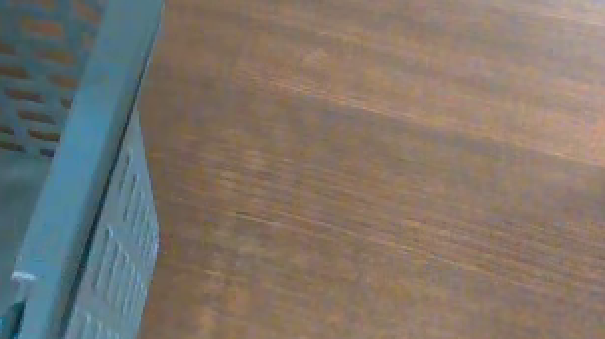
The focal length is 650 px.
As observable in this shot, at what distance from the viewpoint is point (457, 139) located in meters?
0.494

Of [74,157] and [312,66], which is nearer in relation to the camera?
[74,157]

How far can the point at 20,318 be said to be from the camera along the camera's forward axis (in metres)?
0.158

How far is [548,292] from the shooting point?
45.0 centimetres

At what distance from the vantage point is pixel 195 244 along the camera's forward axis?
0.457 m

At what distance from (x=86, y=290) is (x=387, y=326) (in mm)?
256

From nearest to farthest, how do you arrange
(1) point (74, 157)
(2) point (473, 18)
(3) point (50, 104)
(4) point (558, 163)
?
1. (1) point (74, 157)
2. (3) point (50, 104)
3. (4) point (558, 163)
4. (2) point (473, 18)

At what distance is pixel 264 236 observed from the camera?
0.460 m

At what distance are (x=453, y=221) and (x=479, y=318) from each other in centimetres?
7.0

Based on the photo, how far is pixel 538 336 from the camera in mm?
438

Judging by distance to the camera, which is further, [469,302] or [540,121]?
[540,121]

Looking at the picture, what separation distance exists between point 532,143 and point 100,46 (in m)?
0.383

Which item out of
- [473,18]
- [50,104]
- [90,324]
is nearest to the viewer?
[90,324]

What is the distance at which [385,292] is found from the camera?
447 mm

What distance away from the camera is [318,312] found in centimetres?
44.0

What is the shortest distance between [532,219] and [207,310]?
23.8 cm

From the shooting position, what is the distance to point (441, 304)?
1.459 feet

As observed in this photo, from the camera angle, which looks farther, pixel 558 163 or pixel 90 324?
pixel 558 163

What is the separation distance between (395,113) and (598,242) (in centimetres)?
16.7

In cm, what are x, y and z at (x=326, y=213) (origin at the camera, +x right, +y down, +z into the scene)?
(1.6, 3.2, 46.9)

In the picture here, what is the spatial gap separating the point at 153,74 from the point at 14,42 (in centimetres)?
20.1

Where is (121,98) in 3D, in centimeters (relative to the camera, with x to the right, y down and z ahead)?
(-5.2, -2.0, 18.2)

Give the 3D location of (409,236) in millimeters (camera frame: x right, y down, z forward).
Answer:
(74, 48, 463)
